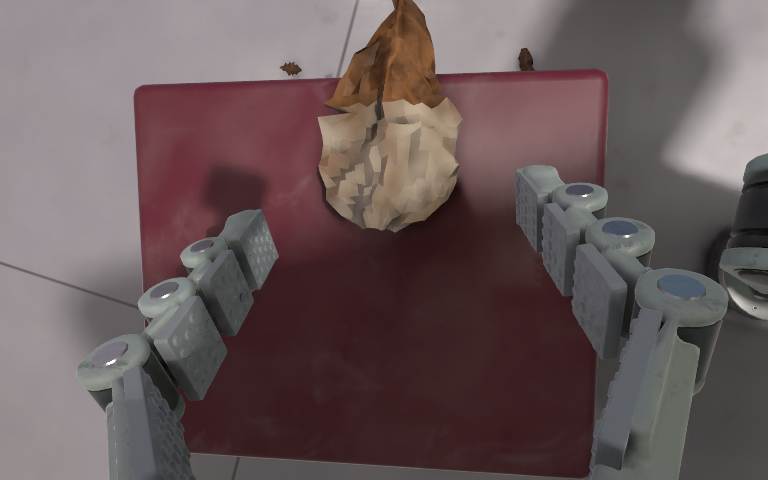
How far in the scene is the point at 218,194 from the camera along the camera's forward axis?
0.739 feet

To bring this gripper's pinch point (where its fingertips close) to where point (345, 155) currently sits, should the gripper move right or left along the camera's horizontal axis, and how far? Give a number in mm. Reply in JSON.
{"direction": "left", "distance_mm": 22}

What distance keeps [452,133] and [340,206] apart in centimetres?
6.7

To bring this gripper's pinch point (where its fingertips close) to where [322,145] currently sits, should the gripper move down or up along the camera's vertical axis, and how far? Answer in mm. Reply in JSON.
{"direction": "up", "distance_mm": 46}

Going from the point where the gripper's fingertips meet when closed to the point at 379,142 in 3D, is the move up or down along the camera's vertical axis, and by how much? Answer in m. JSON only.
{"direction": "up", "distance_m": 0.041}

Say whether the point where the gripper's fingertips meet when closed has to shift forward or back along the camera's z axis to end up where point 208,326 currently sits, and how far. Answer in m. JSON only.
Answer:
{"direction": "back", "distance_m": 0.037}

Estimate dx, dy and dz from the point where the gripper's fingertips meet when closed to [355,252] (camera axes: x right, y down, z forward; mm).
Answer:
(-17, 12, 70)

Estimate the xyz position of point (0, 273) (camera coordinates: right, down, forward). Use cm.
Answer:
(-42.5, 3.7, 44.8)

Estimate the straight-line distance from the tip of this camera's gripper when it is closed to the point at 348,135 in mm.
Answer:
83

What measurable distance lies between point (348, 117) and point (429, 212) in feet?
0.234

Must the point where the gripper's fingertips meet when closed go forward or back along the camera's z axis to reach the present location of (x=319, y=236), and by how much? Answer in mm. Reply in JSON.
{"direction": "forward", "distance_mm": 72}

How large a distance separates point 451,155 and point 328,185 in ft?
0.207

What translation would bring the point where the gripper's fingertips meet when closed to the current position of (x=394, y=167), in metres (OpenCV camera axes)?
(0.003, -0.029, 0.038)

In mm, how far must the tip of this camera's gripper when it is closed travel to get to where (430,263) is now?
72

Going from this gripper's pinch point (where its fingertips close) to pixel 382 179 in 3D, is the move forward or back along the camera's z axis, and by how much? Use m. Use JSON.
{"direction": "forward", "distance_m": 0.034}

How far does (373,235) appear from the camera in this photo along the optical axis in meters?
0.218

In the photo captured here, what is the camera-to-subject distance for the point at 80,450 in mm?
455

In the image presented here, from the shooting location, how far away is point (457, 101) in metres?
0.208

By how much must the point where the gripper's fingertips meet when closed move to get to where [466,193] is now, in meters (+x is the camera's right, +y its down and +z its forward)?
(0.041, -0.019, 0.061)

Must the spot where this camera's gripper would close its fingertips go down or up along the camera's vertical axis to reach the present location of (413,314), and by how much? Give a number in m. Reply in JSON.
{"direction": "down", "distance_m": 0.045}
